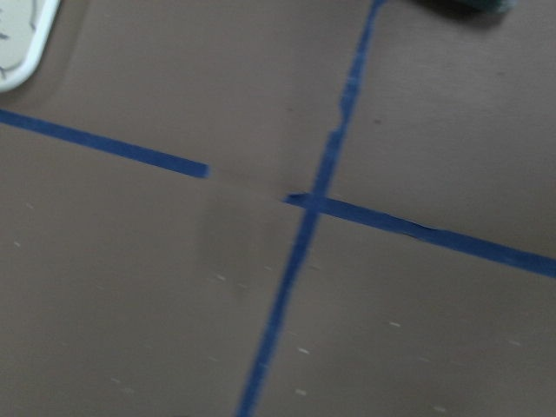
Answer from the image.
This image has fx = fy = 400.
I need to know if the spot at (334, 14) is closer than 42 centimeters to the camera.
yes
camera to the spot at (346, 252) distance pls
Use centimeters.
24.0
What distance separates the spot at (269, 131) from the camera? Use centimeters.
25.6
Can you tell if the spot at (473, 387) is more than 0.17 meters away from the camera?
yes
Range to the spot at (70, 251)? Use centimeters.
27.2
